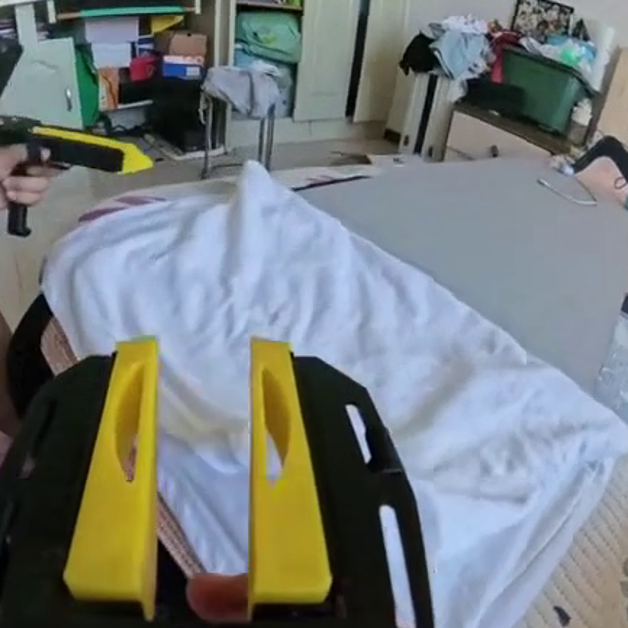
point-to-point distance the surface at (x=76, y=519)–the surface at (x=374, y=68) (millimeters):
3012
closer to viewer the surface at (x=90, y=235) vs the surface at (x=314, y=145):
surface at (x=90, y=235)
more distant: the surface at (x=76, y=519) or the surface at (x=155, y=87):
surface at (x=155, y=87)
depth at the surface at (x=525, y=582) (millimeters):
234
distance camera to the surface at (x=374, y=68) (millimeters):
2520
depth to the surface at (x=266, y=566) (millimeters):
59
the surface at (x=90, y=235)–the surface at (x=155, y=87) distance (millimeters):
2190
